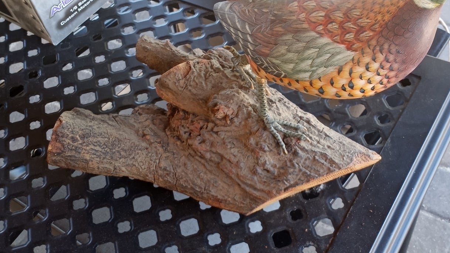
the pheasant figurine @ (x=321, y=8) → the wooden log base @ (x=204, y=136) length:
22.8 cm
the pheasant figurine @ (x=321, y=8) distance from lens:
82.2 cm
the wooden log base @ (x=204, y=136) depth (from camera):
92.4 cm
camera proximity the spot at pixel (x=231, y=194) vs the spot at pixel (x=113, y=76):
the spot at pixel (x=231, y=194)
